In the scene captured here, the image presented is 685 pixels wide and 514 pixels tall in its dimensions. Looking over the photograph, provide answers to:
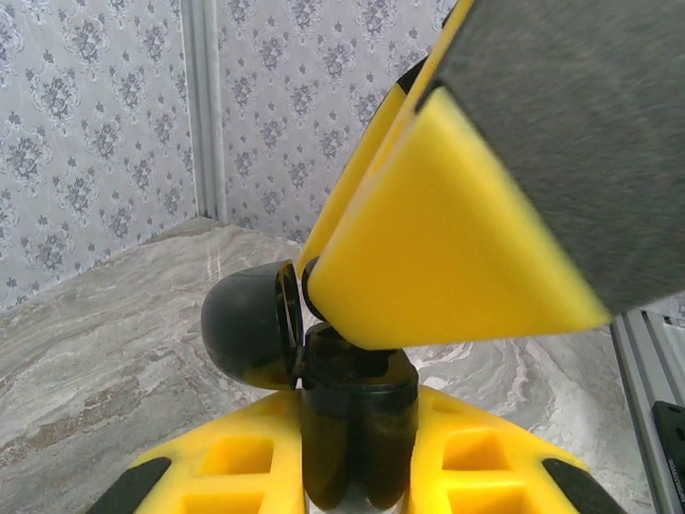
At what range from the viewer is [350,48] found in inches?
24.97

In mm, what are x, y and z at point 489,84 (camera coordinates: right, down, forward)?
(15, -18, 43)

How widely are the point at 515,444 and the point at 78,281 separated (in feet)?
2.115

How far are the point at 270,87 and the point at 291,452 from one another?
0.729 metres

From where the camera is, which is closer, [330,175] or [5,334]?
[5,334]

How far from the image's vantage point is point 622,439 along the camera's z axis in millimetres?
409

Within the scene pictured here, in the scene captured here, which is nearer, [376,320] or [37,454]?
[376,320]

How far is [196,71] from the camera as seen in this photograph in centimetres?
71.9

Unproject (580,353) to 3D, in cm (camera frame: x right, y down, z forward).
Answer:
(29.2, 12.0, 52.2)

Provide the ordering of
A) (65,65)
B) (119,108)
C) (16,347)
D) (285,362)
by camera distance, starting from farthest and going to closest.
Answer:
(119,108) → (65,65) → (16,347) → (285,362)

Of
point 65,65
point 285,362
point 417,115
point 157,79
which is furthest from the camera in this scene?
point 157,79

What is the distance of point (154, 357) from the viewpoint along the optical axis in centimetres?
45.7

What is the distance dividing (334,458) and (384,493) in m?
0.010

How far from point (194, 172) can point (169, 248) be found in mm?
194

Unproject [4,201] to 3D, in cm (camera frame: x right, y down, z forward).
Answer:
(-41.3, -6.7, 50.0)

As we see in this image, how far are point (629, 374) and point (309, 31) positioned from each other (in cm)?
64.7

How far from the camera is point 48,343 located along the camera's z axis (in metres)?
0.462

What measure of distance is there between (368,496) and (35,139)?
624mm

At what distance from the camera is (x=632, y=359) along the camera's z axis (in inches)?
20.58

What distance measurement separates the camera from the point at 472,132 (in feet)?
0.144

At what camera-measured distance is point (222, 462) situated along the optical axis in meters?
0.066

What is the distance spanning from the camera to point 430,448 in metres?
0.063

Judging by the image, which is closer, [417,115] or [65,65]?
[417,115]
